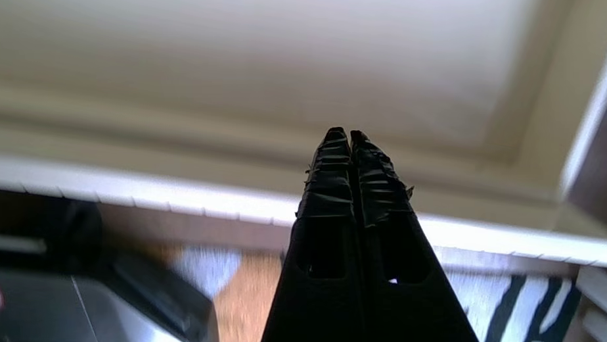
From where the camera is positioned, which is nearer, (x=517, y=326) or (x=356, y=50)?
(x=356, y=50)

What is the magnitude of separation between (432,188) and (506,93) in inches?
4.22

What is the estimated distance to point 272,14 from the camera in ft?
1.074

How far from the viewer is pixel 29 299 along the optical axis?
44.2 cm

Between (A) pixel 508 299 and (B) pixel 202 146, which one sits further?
(A) pixel 508 299

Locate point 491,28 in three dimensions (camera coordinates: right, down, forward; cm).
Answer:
(14.9, -11.2, 33.0)

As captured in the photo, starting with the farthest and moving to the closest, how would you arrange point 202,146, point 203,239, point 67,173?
point 203,239 → point 202,146 → point 67,173

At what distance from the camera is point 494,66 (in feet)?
1.128

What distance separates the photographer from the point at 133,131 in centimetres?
31.6

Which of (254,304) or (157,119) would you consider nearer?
(157,119)

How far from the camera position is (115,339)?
1.517ft

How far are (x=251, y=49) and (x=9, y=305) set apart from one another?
37.3 cm

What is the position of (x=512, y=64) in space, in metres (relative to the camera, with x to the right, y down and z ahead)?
(0.172, -0.087, 0.342)

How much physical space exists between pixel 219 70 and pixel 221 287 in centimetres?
49.9

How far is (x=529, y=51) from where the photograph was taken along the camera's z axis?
1.107ft

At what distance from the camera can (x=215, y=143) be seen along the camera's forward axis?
1.052 ft

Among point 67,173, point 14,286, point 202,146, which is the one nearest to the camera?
point 67,173

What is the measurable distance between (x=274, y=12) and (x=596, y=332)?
0.829 m

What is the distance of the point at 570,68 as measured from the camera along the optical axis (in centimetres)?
31.8

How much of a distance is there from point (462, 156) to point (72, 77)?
1.097ft

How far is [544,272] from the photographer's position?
2.545 ft

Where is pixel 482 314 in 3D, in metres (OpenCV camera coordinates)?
(0.338, 0.270, 0.788)

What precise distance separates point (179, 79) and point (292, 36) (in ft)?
0.323
